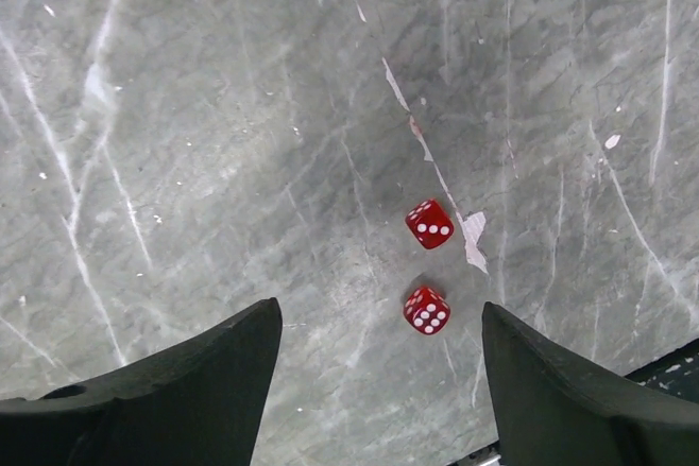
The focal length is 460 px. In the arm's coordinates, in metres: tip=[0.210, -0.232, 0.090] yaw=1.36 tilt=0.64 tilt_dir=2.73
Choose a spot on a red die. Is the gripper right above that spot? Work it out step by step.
Red die: pixel (428, 222)
Going straight down, the gripper lands at: (362, 249)
Error right in the picture ≈ 0.029 m
Error up in the picture ≈ 0.016 m
Picture right, in the arm's axes = (cos(yaw), sin(yaw)) = (cos(1.36), sin(1.36)) = (0.209, 0.978)
Picture up, in the arm's axes = (-sin(yaw), cos(yaw)) = (-0.978, 0.209)
Move = error right × picture right + error up × picture up = 0.029 × (0.209, 0.978) + 0.016 × (-0.978, 0.209) = (-0.010, 0.032) m
Target = tip + move = (0.210, -0.232) + (-0.010, 0.032) = (0.200, -0.200) m
Distance to move = √((-0.010)² + 0.032²) = 0.034 m
Lined up (within 0.02 m)? 0.034 ≥ 0.02, so no
